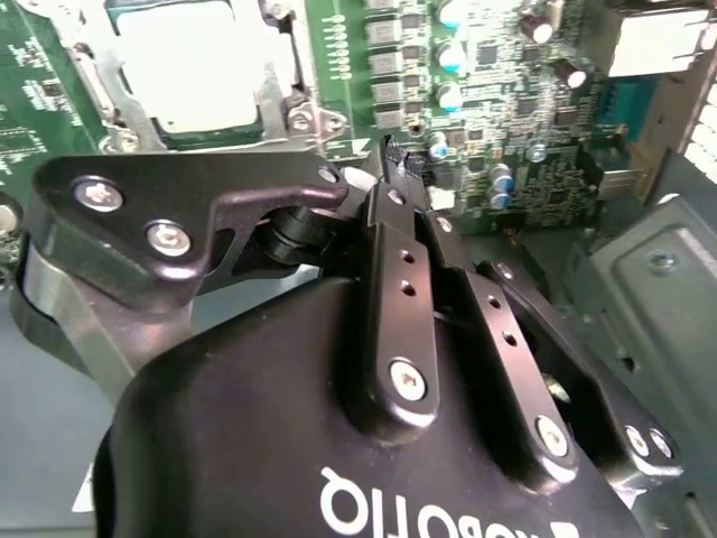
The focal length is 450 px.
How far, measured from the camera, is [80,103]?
0.558 feet

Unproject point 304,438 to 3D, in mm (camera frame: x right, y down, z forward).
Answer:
(-7, 24, 61)

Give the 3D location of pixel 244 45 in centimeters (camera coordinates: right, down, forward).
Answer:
(-3.8, -7.6, 15.0)

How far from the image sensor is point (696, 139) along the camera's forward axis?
0.453 feet

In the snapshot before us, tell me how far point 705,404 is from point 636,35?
0.341ft

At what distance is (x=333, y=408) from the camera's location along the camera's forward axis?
2.65 inches

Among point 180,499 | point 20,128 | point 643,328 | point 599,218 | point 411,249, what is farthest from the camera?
point 599,218

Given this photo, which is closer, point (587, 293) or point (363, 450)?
point (363, 450)

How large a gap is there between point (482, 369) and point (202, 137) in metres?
0.144

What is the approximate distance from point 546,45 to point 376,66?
0.200 ft

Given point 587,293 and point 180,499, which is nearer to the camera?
point 180,499

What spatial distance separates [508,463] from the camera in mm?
73

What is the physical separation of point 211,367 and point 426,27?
14.0cm

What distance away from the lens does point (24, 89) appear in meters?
0.166

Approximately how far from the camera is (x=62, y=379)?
0.181 metres

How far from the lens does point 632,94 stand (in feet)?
0.519

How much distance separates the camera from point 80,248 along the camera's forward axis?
68mm

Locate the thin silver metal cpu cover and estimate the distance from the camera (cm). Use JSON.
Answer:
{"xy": [281, 85], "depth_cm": 16.1}
